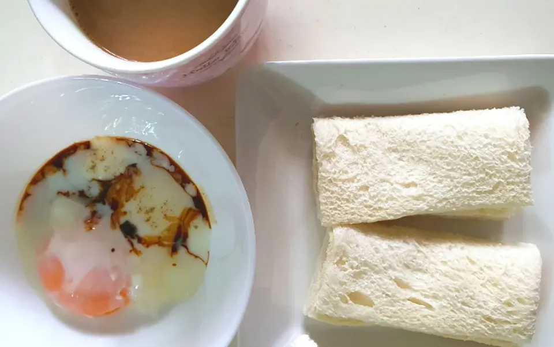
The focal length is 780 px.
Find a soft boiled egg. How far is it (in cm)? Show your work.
Position in the image: (115, 229)
Edges: (19, 203), (208, 255)
Apparent size = √((208 − 19)² + (255 − 203)²) = 196 px
Real size ≈ 8.8 cm
Depth = focal length × real size ÷ apparent size = 780 × 8.8 ÷ 196 = 35.0 cm
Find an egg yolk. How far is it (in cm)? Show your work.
Position in the image: (88, 290)
Edges: (39, 276), (129, 300)
Apparent size = √((129 − 39)² + (300 − 276)²) = 93 px
Real size ≈ 4.2 cm
Depth = focal length × real size ÷ apparent size = 780 × 4.2 ÷ 93 = 35.2 cm
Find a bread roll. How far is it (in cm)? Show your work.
Position in the image: (427, 283)
Edges: (316, 273), (538, 295)
Apparent size = √((538 − 316)² + (295 − 273)²) = 223 px
Real size ≈ 10.0 cm
Depth = focal length × real size ÷ apparent size = 780 × 10.0 ÷ 223 = 35.0 cm
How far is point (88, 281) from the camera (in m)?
0.355
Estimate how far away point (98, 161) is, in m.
0.346
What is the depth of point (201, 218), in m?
0.344
